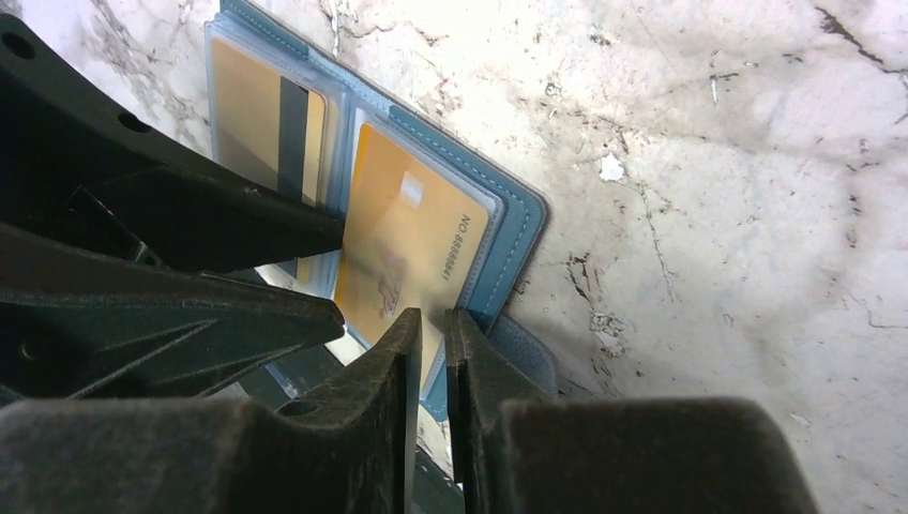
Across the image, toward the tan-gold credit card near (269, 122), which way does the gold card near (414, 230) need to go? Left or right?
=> left
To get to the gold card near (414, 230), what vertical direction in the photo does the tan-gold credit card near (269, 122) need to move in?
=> down
